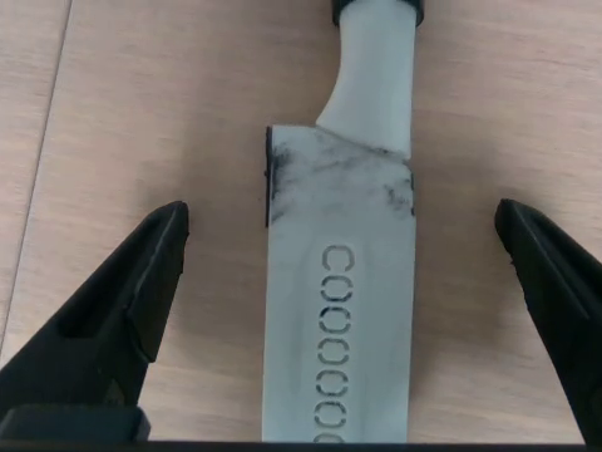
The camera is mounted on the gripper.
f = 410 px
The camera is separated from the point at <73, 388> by 6.7cm.
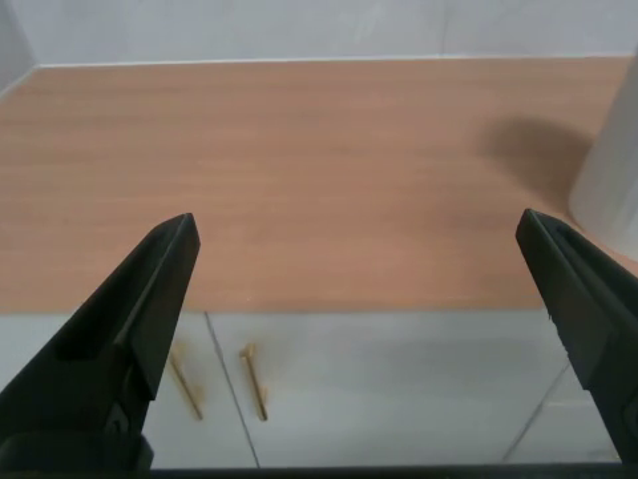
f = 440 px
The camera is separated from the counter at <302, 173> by 55.0cm.
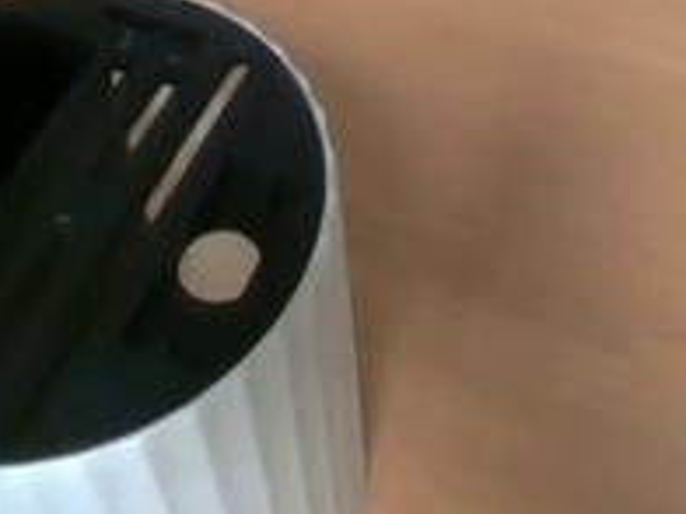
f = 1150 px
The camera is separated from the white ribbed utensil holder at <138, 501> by 27.3cm.
